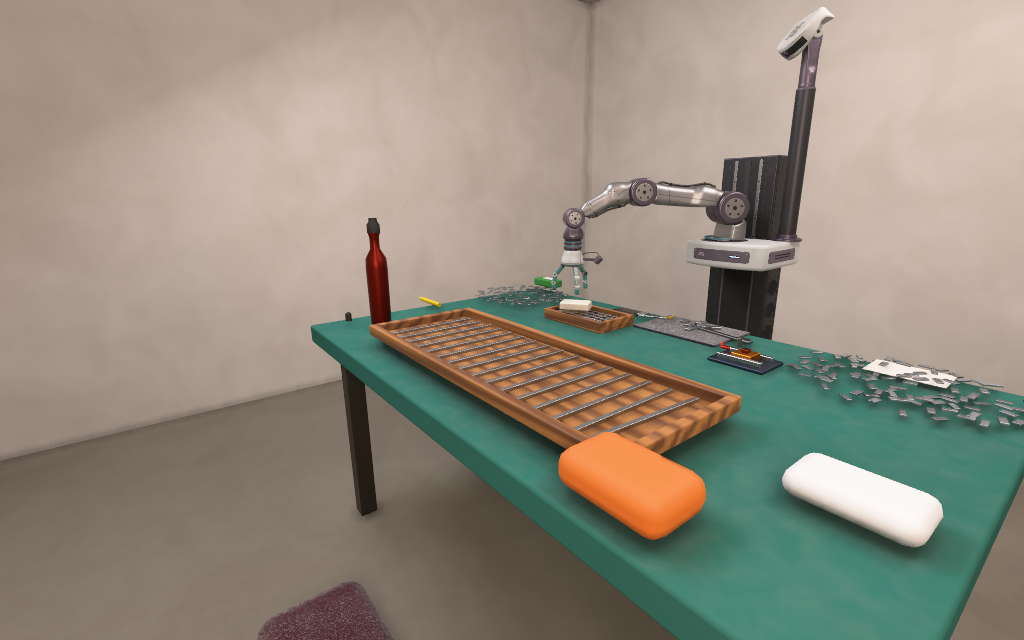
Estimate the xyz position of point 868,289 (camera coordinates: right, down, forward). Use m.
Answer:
(1.917, -0.164, 2.546)

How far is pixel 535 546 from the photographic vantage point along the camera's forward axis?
1579 millimetres

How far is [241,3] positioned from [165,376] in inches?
75.90

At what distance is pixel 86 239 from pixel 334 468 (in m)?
1.568

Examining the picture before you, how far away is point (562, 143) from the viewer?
12.382 feet

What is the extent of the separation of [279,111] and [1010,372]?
3802 millimetres

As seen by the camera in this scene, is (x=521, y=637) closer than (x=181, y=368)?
Yes

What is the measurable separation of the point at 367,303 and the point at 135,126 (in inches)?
56.05

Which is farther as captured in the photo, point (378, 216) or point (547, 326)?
point (378, 216)

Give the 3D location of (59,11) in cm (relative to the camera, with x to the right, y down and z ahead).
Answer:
(-190.1, -129.6, 198.9)

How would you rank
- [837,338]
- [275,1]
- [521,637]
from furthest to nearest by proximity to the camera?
[837,338], [275,1], [521,637]

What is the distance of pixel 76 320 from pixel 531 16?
328.1 centimetres

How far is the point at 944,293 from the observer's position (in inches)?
90.66

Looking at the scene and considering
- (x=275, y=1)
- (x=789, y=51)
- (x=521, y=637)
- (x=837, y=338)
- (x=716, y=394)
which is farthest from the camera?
(x=837, y=338)

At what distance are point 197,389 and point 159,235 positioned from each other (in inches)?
32.57

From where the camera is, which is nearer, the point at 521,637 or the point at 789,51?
the point at 521,637

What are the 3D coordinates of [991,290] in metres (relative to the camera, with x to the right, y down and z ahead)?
(2.198, -0.135, 2.171)

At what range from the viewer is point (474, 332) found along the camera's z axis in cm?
135.7

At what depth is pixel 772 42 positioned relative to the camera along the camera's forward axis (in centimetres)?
271.6

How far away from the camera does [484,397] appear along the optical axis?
0.913m

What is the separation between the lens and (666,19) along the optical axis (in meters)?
3.202

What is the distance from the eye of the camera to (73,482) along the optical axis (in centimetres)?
197.5

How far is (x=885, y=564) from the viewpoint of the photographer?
54.3 centimetres
